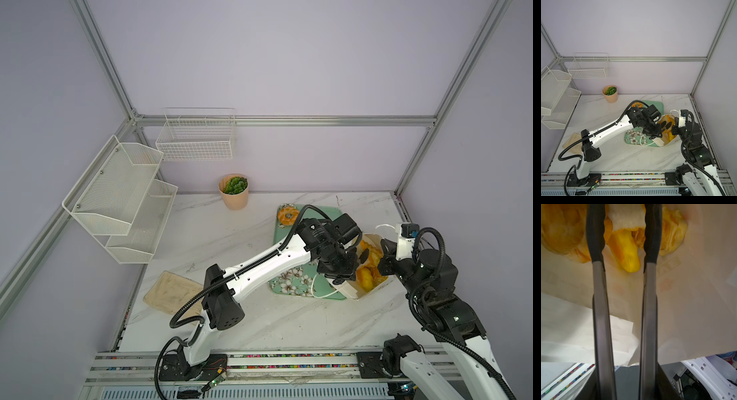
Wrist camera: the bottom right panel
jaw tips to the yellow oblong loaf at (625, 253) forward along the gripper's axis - 13.4 cm
